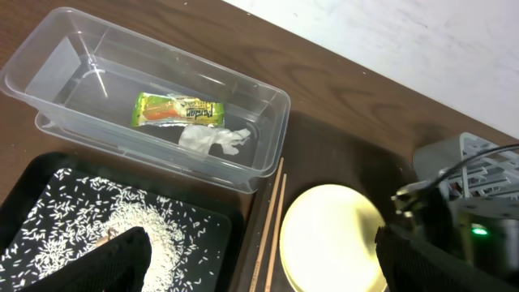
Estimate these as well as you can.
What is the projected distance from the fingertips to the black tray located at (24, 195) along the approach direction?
0.191 metres
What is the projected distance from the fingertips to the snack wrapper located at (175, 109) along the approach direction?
0.322 metres
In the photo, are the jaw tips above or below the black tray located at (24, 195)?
below
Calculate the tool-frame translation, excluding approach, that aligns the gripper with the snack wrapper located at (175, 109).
0.134 metres left, then 0.057 metres down
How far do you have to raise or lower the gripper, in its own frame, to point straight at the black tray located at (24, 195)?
0.124 metres down
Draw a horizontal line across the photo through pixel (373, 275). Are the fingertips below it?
no
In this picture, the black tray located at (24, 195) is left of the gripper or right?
left
